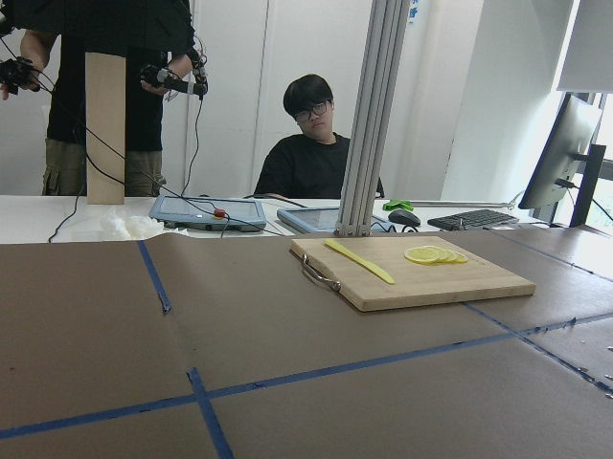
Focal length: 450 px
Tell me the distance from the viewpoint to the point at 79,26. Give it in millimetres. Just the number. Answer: 1085
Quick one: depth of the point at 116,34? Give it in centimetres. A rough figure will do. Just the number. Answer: 113
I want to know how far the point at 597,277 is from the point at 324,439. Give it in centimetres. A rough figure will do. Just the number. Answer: 73
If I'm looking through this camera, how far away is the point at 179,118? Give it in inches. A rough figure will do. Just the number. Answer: 99
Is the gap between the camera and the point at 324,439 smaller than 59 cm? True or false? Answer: True
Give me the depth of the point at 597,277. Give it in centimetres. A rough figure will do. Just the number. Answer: 84
